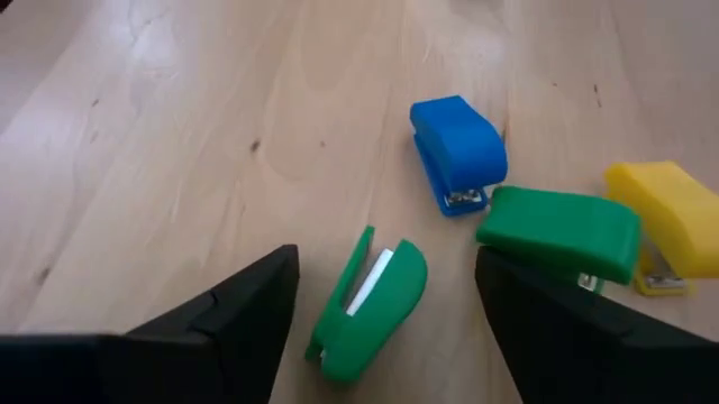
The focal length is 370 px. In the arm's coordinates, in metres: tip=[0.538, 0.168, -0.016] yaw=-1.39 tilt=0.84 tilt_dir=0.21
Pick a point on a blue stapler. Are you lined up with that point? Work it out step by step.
Blue stapler: pixel (457, 140)
Where the gripper would land, going straight down: (392, 264)
Gap right in the image ≈ 0.017 m
Gap up in the image ≈ 0.026 m
Image right, in the arm's axes = (cos(yaw), sin(yaw)) = (cos(-1.39), sin(-1.39)) = (0.180, -0.984)
Image up, in the arm's axes = (-sin(yaw), cos(yaw)) = (0.984, 0.180)
Move = gap right × image right + gap up × image up = 0.017 × (0.180, -0.984) + 0.026 × (0.984, 0.180) = (0.029, -0.012) m
Goal = tip + move = (0.538, 0.168) + (0.029, -0.012) = (0.567, 0.156) m
Distance to move = √(0.029² + (-0.012)²) = 0.031 m
Lined up (within 0.02 m)? 0.031 ≥ 0.02, so no
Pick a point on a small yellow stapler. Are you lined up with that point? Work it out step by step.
Small yellow stapler: pixel (675, 205)
Where the gripper would land, going straight down: (392, 264)
Gap right in the image ≈ 0.069 m
Gap up in the image ≈ 0.007 m
Image right, in the arm's axes = (cos(yaw), sin(yaw)) = (cos(-1.39), sin(-1.39)) = (0.180, -0.984)
Image up, in the arm's axes = (-sin(yaw), cos(yaw)) = (0.984, 0.180)
Move = gap right × image right + gap up × image up = 0.069 × (0.180, -0.984) + 0.007 × (0.984, 0.180) = (0.019, -0.067) m
Goal = tip + move = (0.538, 0.168) + (0.019, -0.067) = (0.557, 0.101) m
Distance to move = √(0.019² + (-0.067)²) = 0.070 m
Lined up (within 0.02 m)? 0.070 ≥ 0.02, so no
